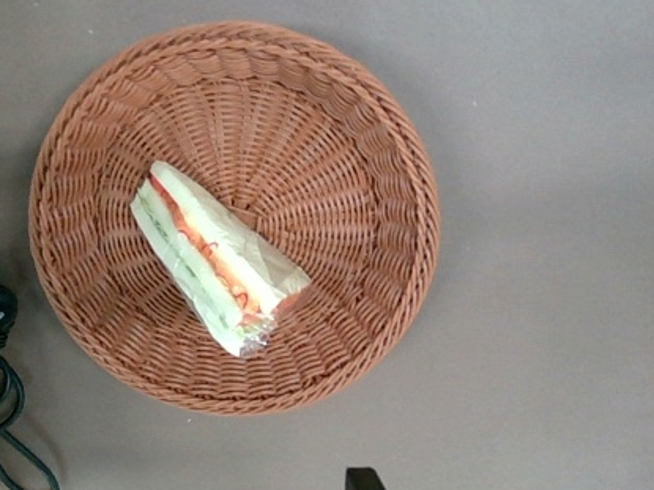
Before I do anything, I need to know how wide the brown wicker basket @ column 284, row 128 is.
~29.1 cm.

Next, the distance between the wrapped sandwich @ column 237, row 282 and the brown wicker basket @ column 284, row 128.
~13.0 cm.

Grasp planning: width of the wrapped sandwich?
~6.4 cm.

